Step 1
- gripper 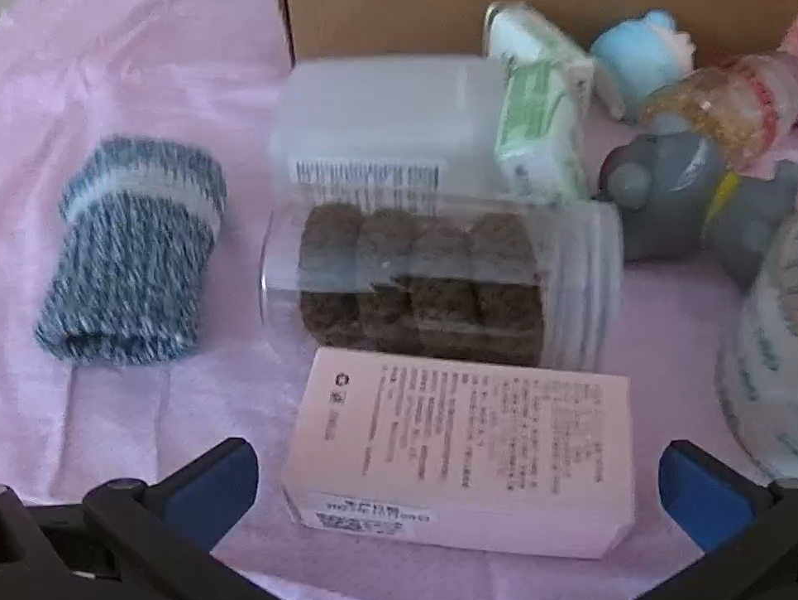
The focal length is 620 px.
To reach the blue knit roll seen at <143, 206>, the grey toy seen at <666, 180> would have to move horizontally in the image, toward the left.
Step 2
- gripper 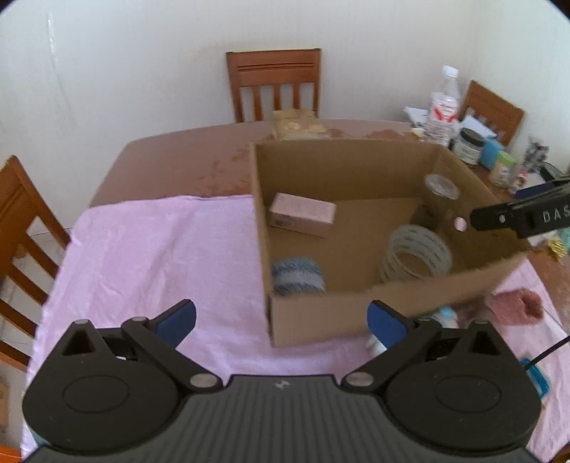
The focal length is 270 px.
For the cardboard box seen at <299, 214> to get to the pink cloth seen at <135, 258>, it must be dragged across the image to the left.
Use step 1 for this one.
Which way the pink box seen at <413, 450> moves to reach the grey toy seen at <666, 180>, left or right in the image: right.
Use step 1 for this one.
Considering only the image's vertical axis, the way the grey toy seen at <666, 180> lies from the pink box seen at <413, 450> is up.
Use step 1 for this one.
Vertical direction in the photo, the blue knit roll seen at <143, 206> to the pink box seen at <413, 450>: down.
